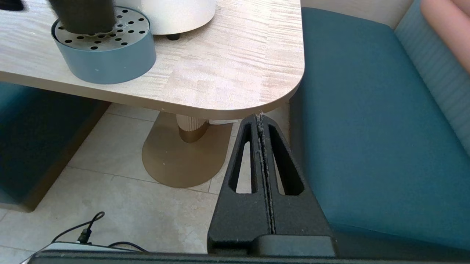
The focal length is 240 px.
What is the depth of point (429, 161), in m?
0.655
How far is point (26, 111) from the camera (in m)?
0.755
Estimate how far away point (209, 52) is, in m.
0.380
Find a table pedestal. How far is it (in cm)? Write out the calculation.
Location: (181, 163)
Endpoints: (143, 145), (224, 159)
Size in pixels = sqrt((224 - 143)**2 + (159 - 145)**2) = 82 px
Physical size ~ 39.4 cm
Distance from the camera = focal length * physical size / size in pixels = 240 * 39.4 / 82 = 115.3 cm
